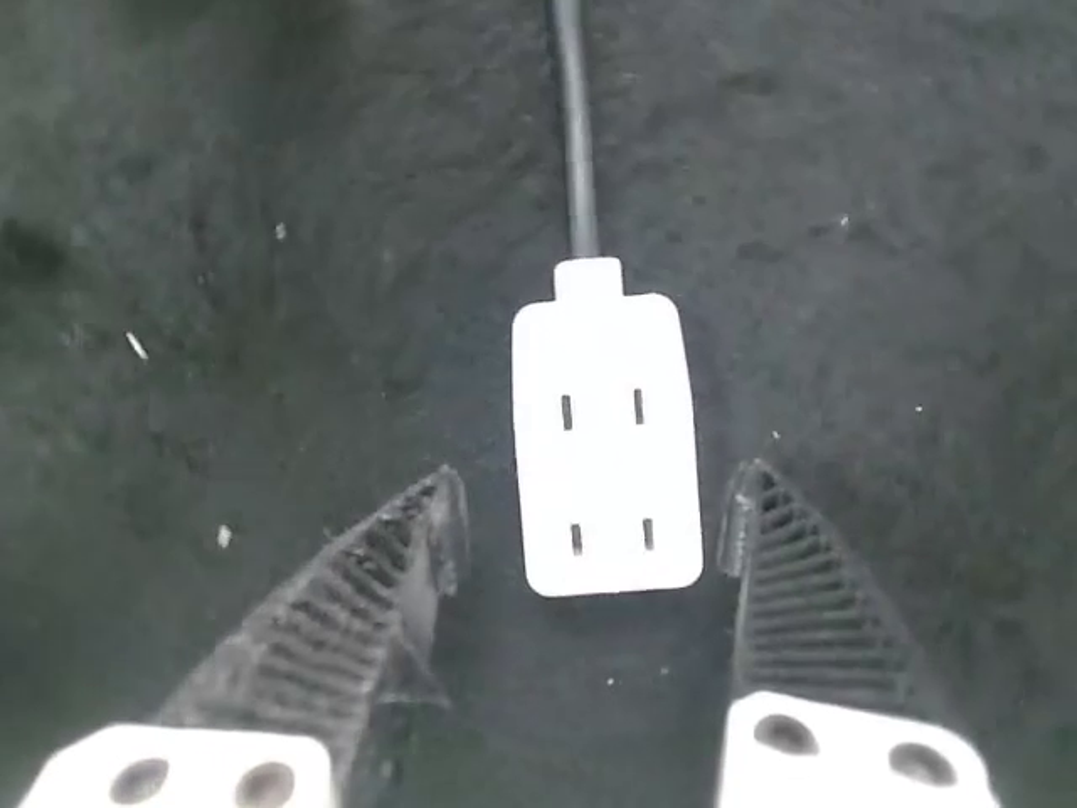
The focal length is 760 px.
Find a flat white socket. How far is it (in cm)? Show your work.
Position in the image: (606, 440)
Opposite edges: (590, 260), (617, 591)
Apparent span = sqrt((617 - 590)^2 + (591 - 260)^2) = 332 px
Real span: about 5.6 cm
Depth = focal length * real span / apparent span = 760 * 5.6 / 332 = 12.8 cm
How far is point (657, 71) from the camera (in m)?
0.14
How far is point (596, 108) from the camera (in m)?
0.14
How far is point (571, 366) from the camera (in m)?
0.13
